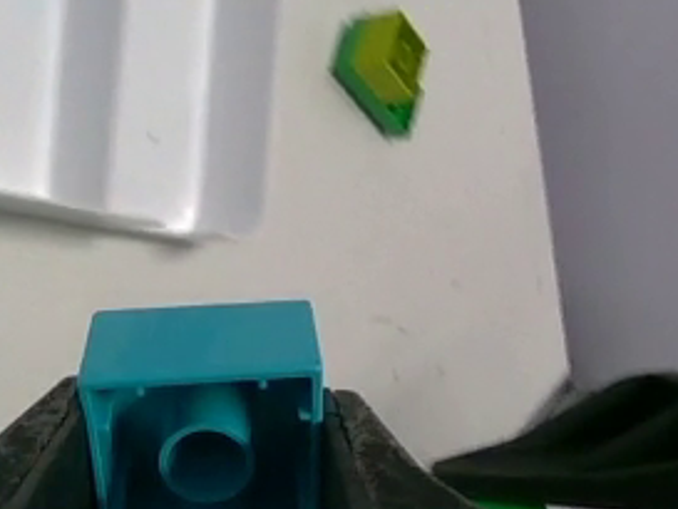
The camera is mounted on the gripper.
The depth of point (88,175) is 0.356 m.
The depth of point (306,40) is 0.473 m.
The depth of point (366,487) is 0.100 m.
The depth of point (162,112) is 0.390 m.
